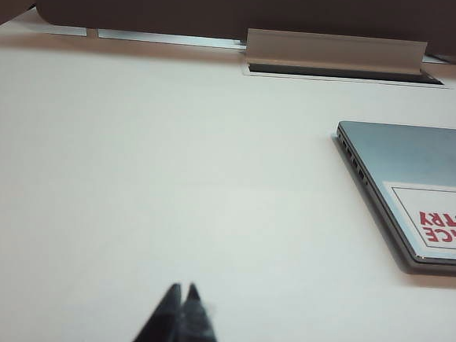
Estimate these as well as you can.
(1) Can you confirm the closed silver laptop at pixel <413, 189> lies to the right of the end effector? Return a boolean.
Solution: True
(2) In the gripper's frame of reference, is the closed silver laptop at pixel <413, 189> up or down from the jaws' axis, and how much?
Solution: Down by 11.9 cm
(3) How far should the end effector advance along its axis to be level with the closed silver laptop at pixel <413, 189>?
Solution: ~22.6 cm
